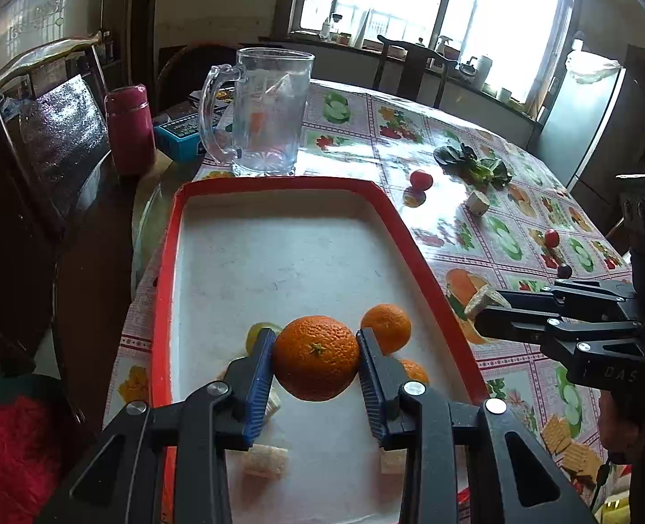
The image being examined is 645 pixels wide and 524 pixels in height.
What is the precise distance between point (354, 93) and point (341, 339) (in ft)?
1.670

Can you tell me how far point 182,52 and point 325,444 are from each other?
1.928m

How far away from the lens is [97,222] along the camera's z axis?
0.879 feet

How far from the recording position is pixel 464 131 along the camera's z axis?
523mm

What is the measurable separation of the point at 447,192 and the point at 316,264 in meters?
0.266

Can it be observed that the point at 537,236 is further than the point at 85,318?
Yes

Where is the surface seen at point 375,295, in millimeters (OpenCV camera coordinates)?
(45, 28, 232)

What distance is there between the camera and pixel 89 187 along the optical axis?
1.013 feet

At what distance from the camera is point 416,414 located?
7.0cm

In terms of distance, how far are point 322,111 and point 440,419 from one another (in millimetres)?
473

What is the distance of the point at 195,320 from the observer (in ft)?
0.607

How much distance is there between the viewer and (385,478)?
0.441 feet

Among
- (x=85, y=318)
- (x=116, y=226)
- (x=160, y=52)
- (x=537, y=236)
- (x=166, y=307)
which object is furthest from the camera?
(x=160, y=52)

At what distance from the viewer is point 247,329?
0.190 meters

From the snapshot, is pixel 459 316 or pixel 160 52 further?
pixel 160 52

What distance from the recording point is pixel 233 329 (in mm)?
187

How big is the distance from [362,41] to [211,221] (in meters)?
1.645

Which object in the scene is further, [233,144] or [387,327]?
[233,144]

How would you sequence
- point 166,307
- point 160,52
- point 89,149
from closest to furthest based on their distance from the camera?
point 166,307 → point 89,149 → point 160,52

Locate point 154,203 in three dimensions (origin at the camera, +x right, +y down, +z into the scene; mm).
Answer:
(-187, -66, 265)

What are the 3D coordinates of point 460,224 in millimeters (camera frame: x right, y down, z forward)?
(183, -50, 335)

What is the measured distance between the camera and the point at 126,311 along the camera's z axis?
20.4 centimetres

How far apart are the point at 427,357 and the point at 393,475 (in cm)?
9.6
